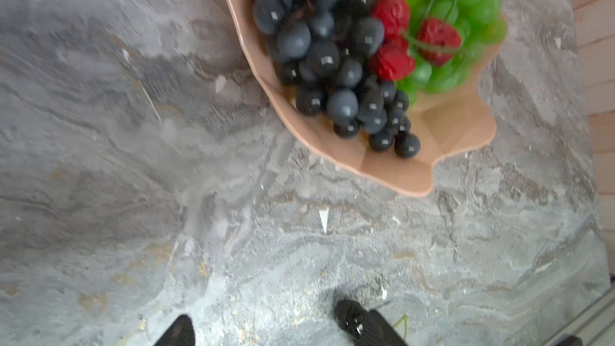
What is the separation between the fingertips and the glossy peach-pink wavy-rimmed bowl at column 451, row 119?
That's about 22.5 centimetres.
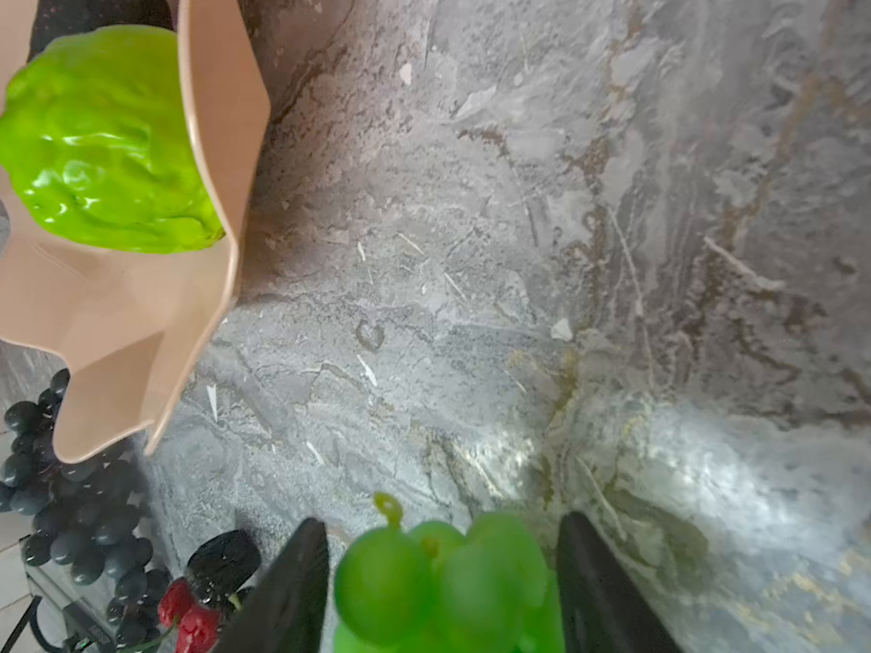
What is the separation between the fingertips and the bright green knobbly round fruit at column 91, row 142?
That's about 13.6 centimetres.
